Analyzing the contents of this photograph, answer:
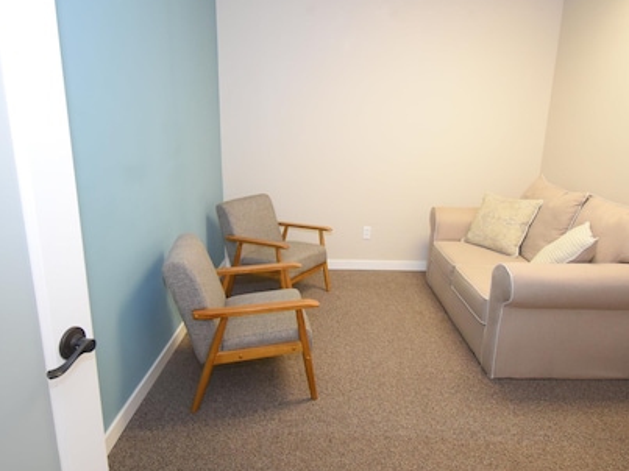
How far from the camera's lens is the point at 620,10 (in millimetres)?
2798

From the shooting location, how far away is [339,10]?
3463 millimetres

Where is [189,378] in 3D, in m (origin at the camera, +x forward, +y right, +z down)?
(2.36, -0.70, 0.80)

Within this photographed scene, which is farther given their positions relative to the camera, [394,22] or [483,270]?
[394,22]

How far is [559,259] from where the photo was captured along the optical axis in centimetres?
240

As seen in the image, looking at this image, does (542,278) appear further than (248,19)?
No

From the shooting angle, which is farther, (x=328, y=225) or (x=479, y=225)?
(x=328, y=225)

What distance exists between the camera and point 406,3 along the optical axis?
344 centimetres

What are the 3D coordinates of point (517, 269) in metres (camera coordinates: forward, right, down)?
(2.11, 1.03, 0.17)

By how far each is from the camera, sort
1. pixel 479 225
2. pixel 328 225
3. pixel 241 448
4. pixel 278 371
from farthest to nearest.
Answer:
1. pixel 328 225
2. pixel 479 225
3. pixel 278 371
4. pixel 241 448

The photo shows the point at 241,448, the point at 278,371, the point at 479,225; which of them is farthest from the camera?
the point at 479,225

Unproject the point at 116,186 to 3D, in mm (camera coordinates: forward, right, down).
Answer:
(1854, -869, -217)

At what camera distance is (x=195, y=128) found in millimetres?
2993

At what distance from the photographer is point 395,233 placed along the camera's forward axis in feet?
13.0

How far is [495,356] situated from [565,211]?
1220 millimetres

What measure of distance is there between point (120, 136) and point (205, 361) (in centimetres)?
111

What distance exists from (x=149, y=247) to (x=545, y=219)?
2.62m

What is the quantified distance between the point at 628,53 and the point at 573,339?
1.93 m

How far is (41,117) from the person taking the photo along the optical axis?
2.55ft

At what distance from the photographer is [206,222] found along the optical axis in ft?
10.9

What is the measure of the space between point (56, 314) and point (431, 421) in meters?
1.76

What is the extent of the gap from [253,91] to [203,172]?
935 mm

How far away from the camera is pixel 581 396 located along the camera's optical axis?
2.20 meters
